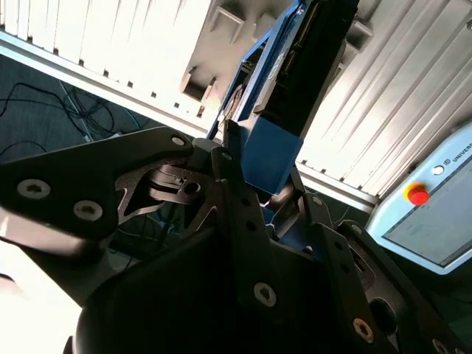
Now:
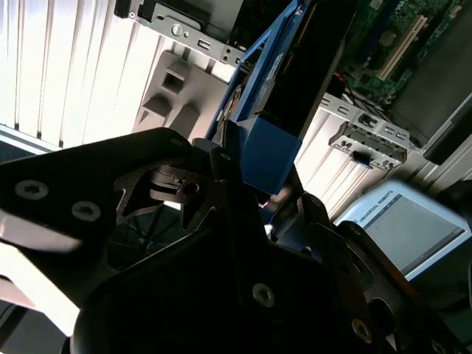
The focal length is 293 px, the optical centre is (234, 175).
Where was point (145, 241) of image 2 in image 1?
[166, 225]
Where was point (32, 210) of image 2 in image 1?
on the gripper
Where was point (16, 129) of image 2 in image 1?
[55, 53]
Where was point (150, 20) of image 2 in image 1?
out of view
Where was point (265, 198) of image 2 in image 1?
moved
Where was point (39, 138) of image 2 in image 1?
[81, 65]
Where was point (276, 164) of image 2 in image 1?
moved
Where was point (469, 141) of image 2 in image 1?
out of view
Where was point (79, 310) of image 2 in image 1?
on the gripper
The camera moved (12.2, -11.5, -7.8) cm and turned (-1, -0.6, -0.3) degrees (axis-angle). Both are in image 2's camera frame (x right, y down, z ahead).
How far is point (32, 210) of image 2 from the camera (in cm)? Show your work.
Same point in image 1: it moves with the camera, so can't triangulate
Depth by eye ≈ 6.2 cm
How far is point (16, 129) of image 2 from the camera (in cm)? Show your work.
Same point in image 1: (55, 53)
Lens distortion: small
With the camera's turn undone = (55, 53) rotated by (1, 0.6, 0.3) degrees = (59, 47)
Shift in y = 47 − 129 = -82 px
Pixels from centre = 47 − 175 = -128 px
Depth = (focal length × move down − pixels from centre × move ahead) / shift = (293 × (-11.5) − (-128) × (-7.8)) / (-82) = (-3369.5 − 998.4) / (-82) = -4367.9 / (-82) = 53.3 cm
